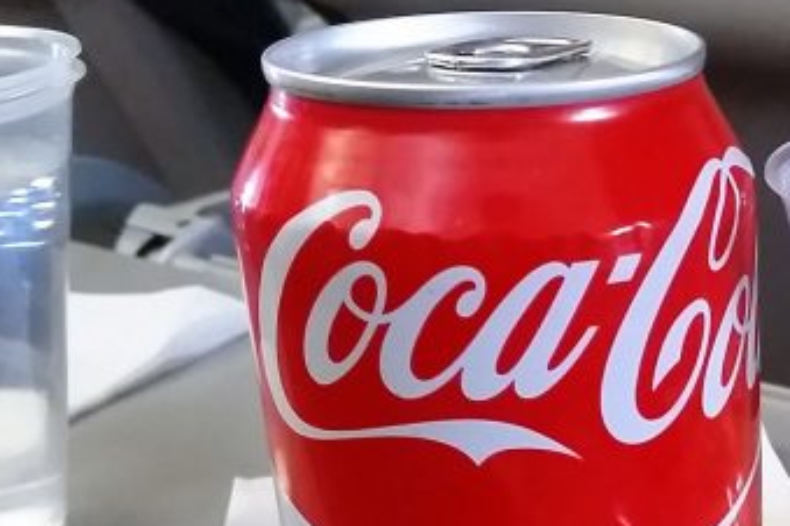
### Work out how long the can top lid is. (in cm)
Best guess, 5.5 cm.

